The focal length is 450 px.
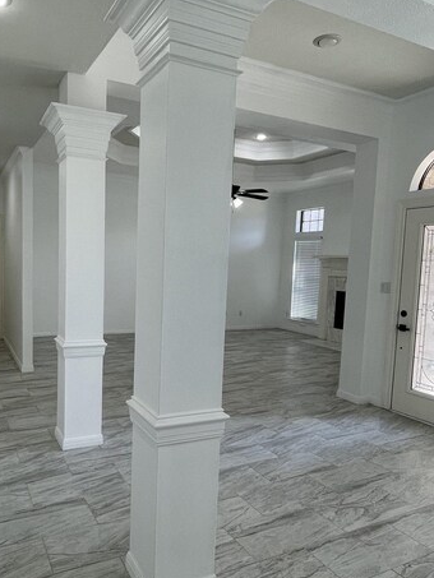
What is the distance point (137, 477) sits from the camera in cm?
190

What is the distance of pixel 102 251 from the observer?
3260 millimetres

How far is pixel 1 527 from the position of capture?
2.22m

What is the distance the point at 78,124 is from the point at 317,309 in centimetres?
709

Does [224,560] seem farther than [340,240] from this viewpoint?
No

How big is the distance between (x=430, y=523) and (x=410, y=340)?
2.12 meters

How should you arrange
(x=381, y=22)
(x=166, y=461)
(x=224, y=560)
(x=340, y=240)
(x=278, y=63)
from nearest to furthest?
1. (x=166, y=461)
2. (x=224, y=560)
3. (x=381, y=22)
4. (x=278, y=63)
5. (x=340, y=240)

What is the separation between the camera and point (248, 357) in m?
7.06

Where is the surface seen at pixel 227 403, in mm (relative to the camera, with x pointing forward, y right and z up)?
(4687, 93, -1222)

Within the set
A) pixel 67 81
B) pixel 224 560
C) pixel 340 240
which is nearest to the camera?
pixel 224 560

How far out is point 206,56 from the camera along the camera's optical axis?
1690mm

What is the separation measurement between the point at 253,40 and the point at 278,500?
3087mm

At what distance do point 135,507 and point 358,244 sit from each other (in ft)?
12.3

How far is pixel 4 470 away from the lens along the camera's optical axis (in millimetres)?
2826

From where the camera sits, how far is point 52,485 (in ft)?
8.82

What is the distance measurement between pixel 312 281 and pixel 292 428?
19.4 ft

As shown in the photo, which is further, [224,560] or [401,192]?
[401,192]

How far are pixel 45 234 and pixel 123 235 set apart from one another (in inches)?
58.3

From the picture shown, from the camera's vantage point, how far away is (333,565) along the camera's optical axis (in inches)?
85.1

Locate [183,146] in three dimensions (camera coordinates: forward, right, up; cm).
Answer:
(167, -13, 52)

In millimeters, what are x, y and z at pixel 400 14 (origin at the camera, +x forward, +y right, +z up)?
(2435, 894, 1359)

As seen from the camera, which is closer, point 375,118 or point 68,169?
point 68,169

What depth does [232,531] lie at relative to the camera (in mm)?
2383
